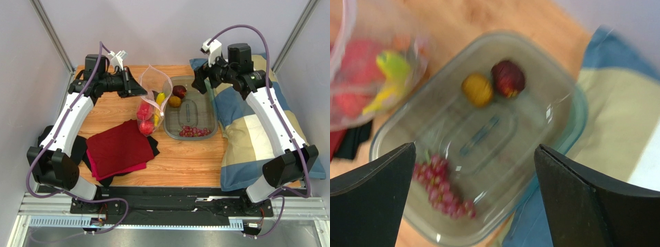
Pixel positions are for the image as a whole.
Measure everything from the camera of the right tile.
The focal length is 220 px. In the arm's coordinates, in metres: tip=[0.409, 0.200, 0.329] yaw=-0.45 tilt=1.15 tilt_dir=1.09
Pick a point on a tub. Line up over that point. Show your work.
Tub: at (567, 102)
Going straight down, the gripper lands at: (465, 170)
Gap right in the image ≈ 0.187 m
Gap up in the image ≈ 0.121 m
Image right, in the arm's axes = (cos(yaw), sin(yaw)) = (cos(-0.45), sin(-0.45)) = (0.900, -0.435)
Image up, in the arm's axes = (-sin(yaw), cos(yaw)) = (0.435, 0.900)
Move = gap right * image right + gap up * image up = 0.187 * (0.900, -0.435) + 0.121 * (0.435, 0.900) = (0.221, 0.028) m
Target = tip + move = (0.409, 0.200) + (0.221, 0.028) = (0.630, 0.228) m
Length of the move = sqrt(0.221^2 + 0.028^2) = 0.223 m
Lined up before the move (within 0.02 m)? 0.223 >= 0.02, so no
